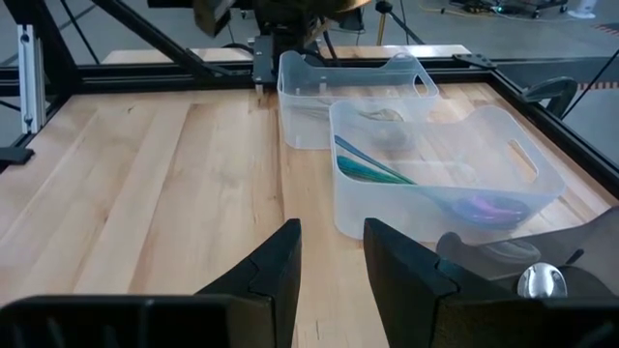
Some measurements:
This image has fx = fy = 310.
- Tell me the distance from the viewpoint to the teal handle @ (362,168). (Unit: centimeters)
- about 37.9 centimetres
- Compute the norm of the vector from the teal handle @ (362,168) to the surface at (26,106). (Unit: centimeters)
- about 46.5 centimetres
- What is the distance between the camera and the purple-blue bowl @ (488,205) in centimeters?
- about 26.7 centimetres
